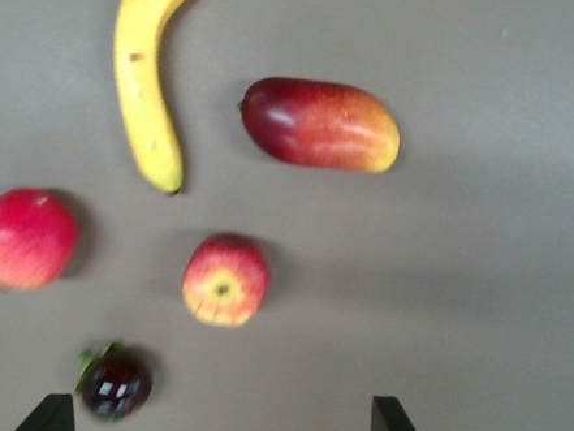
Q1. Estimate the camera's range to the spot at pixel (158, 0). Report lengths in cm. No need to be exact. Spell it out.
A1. thirty-seven centimetres

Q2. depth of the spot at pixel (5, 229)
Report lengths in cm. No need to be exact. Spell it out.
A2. thirty-six centimetres

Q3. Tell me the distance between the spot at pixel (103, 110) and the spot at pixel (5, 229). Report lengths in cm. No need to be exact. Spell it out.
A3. twelve centimetres

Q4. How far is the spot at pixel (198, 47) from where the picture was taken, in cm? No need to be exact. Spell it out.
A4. forty-one centimetres

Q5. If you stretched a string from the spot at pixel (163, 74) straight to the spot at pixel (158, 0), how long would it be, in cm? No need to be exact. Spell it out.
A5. six centimetres

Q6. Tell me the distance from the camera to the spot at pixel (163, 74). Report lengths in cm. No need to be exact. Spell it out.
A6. forty-one centimetres

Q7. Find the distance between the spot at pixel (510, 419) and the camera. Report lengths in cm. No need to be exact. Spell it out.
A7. forty-six centimetres

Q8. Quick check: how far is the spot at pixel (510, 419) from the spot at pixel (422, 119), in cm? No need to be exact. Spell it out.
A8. twenty-eight centimetres

